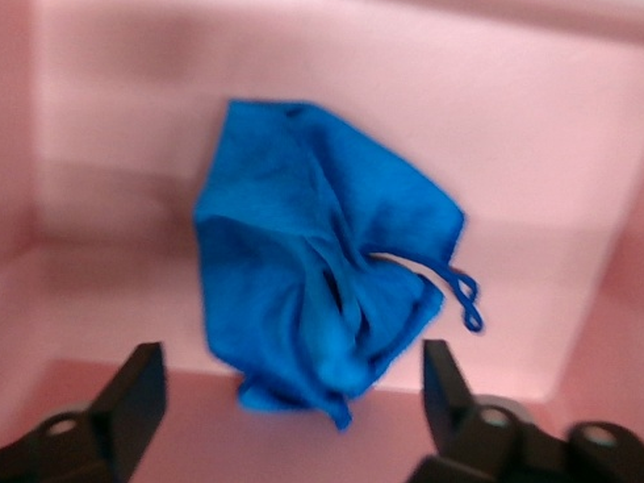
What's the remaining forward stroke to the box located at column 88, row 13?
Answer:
Close to 2.6 inches.
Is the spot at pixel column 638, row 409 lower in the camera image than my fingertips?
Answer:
Yes.
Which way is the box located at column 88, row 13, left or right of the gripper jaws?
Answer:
Left, no doubt.
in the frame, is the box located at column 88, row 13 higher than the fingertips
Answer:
Yes.
